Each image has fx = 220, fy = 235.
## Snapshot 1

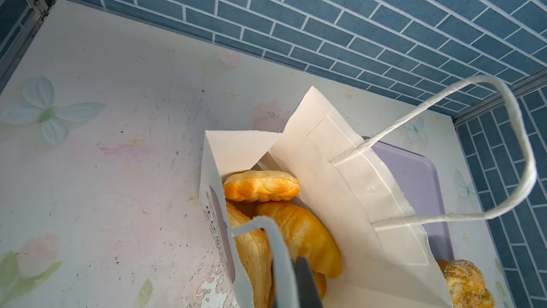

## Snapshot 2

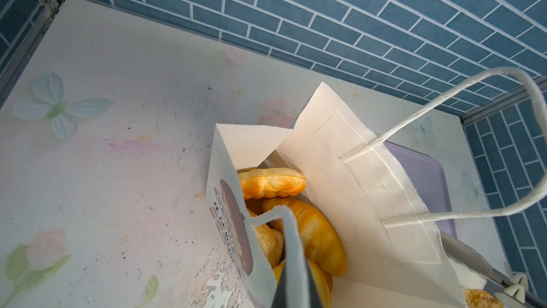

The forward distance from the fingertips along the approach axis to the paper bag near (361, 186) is 105 mm.
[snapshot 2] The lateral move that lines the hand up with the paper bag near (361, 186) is 65 mm to the right.
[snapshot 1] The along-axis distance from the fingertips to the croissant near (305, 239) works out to 98 mm.
